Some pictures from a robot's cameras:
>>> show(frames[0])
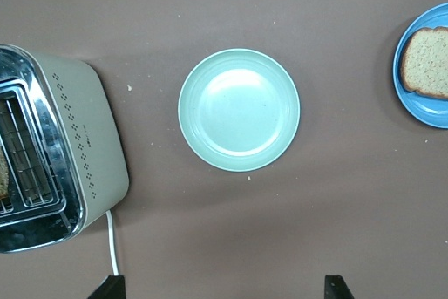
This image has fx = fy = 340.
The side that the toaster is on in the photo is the left.
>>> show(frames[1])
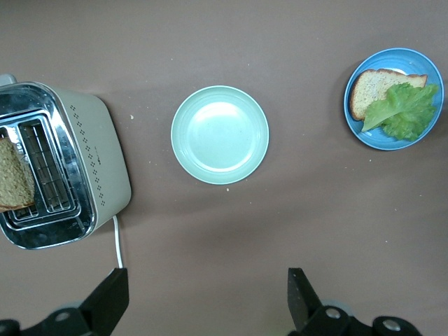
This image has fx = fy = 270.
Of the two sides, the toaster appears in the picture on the left.
